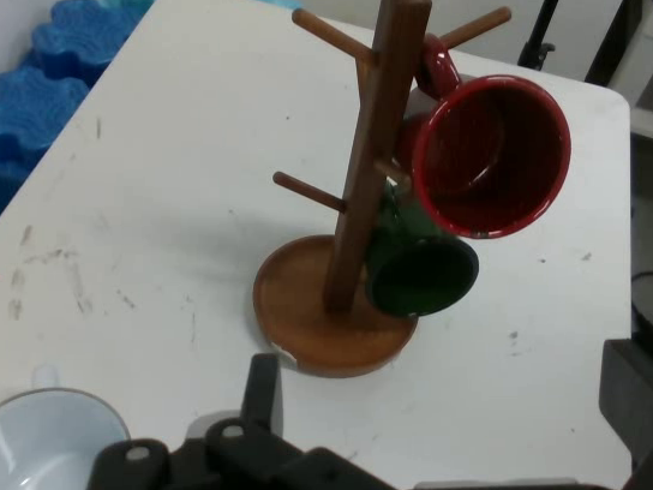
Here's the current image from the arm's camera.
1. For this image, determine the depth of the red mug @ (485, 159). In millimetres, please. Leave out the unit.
526
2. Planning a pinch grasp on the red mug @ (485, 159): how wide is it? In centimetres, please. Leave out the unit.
10
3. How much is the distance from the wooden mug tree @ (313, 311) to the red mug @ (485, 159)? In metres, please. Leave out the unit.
0.20
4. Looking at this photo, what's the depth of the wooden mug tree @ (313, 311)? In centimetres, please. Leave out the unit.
63
